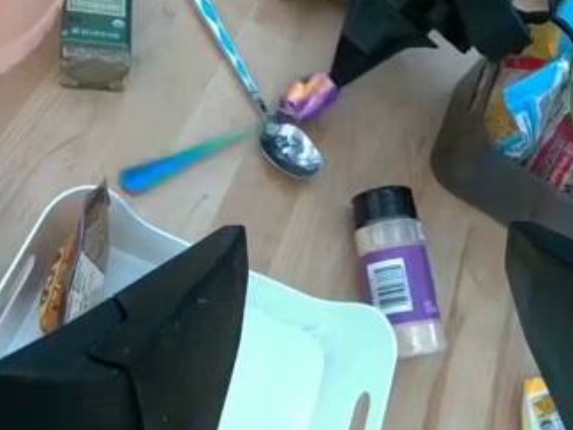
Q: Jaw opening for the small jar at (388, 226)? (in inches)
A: Approximately 1.7 in
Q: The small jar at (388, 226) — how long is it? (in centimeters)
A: Approximately 10.8 cm
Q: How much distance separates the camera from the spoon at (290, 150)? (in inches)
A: Approximately 15.8 in
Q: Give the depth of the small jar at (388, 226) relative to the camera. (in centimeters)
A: Approximately 38.2 cm
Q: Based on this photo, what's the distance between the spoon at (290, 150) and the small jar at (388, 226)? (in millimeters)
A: Approximately 86 mm
